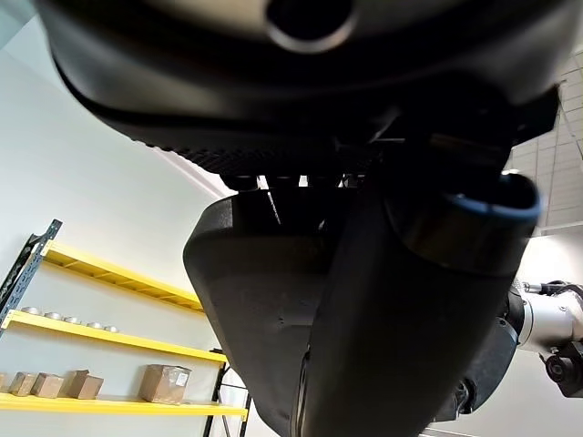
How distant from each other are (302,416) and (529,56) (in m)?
0.123

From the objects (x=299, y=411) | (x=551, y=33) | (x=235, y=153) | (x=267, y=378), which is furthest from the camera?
(x=267, y=378)

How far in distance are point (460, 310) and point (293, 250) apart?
5.6 centimetres

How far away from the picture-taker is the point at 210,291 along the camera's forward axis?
0.404 feet

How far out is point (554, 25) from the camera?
0.042 meters

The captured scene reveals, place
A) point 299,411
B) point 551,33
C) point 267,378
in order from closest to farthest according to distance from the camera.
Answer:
point 551,33 < point 299,411 < point 267,378

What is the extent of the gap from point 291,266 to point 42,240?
1.940 m

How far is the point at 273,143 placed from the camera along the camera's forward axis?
0.066 m

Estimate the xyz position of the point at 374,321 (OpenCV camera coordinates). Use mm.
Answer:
(19, 23, 70)

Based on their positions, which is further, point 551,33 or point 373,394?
point 373,394

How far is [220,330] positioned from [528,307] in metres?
0.350

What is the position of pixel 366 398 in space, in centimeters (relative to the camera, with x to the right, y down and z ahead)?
(2.0, 5.0, 8.3)

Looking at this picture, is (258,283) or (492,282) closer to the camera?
(492,282)

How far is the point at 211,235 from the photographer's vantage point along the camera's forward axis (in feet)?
0.372

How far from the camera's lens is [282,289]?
0.371 ft

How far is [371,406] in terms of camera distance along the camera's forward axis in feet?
0.277

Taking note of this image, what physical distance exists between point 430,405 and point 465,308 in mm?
36

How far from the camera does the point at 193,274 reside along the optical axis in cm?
12.3

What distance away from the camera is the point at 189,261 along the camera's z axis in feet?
0.397

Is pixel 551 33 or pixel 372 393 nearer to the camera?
pixel 551 33

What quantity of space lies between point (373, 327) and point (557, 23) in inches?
2.67

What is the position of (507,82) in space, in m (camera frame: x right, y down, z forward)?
(0.039, -0.028, 0.051)

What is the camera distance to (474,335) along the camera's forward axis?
68mm
